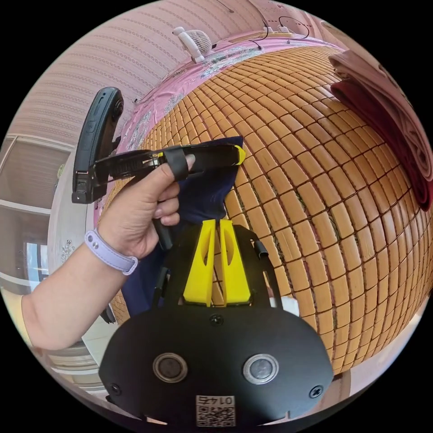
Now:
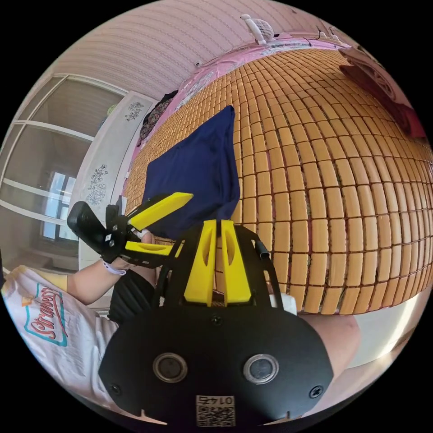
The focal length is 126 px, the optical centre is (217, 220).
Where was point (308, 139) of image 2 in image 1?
[309, 285]
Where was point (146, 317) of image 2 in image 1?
on the gripper
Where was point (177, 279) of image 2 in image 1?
on the gripper
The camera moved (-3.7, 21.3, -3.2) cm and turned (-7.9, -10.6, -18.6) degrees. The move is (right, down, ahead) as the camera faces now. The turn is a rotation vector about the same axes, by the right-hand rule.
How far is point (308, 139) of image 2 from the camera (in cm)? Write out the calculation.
Same point in image 1: (309, 285)
Lens distortion: too large to triangulate
Estimated depth ~ 13.5 cm
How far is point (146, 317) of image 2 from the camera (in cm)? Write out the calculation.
Same point in image 1: it moves with the camera, so can't triangulate
Estimated depth ~ 4.2 cm
